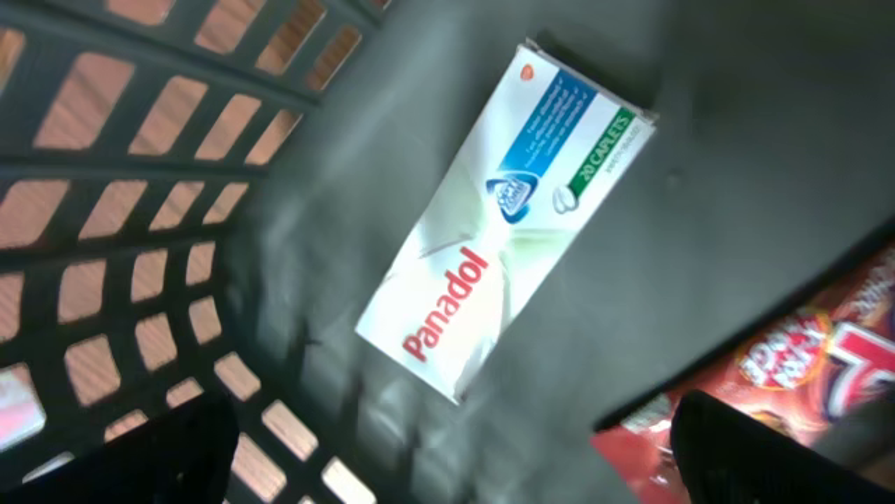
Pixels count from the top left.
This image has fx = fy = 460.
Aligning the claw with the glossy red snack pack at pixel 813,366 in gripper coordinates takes 12 centimetres to the right and 3 centimetres down.
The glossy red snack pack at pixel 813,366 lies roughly 14 centimetres from the fingertips.
